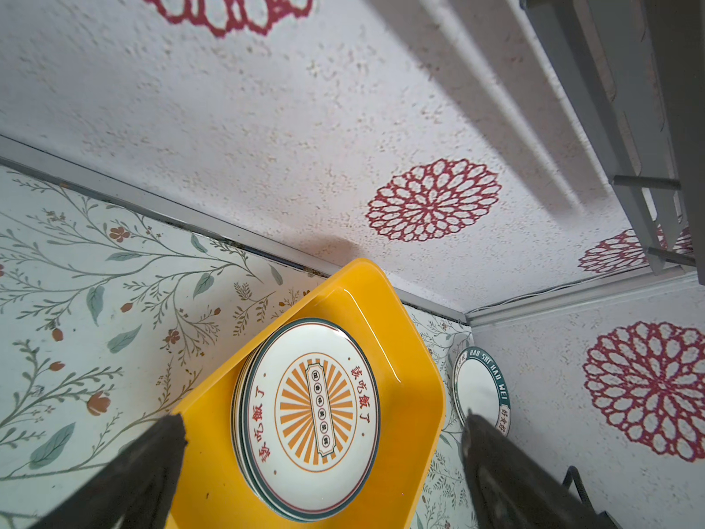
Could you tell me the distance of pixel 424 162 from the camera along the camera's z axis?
13.48 inches

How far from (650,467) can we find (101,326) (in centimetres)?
84.1

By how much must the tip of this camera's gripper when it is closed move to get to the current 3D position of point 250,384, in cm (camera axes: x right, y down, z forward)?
(-8.8, 5.7, 17.9)

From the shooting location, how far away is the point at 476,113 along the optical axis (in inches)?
11.48

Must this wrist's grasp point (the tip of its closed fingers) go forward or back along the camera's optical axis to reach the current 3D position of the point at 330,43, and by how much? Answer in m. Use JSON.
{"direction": "forward", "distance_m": 0.130}

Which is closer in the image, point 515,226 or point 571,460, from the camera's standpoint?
point 515,226

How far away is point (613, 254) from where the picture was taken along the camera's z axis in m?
0.575

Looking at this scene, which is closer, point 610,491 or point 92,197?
point 92,197

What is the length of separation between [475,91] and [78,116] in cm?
35.7

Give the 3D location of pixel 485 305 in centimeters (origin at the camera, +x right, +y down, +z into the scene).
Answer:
(33.0, 9.8, 79.0)

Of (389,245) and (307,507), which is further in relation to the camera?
(389,245)

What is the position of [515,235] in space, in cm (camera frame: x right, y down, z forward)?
(25.3, -4.3, 49.6)

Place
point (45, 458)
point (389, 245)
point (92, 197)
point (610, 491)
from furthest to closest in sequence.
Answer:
point (610, 491) → point (389, 245) → point (92, 197) → point (45, 458)

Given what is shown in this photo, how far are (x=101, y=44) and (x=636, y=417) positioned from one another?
2.937 ft

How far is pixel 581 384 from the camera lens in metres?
0.654

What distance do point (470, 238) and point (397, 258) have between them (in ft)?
0.400

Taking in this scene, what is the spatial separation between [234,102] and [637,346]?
781 mm

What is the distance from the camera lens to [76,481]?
0.663 feet

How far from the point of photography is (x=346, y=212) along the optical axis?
0.411 metres

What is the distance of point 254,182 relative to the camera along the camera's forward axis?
1.122 ft

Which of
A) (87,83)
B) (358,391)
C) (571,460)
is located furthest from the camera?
(571,460)

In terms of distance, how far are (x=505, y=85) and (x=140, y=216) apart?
371mm

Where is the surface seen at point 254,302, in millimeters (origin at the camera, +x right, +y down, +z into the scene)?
(-125, 45, 359)

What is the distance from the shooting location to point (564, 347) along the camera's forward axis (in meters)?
0.689

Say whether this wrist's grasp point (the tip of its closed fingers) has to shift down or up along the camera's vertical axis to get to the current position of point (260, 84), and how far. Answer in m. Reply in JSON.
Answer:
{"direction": "up", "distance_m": 0.193}

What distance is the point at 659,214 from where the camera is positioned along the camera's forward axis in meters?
0.249

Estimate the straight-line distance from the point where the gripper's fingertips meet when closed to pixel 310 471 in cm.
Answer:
25.5
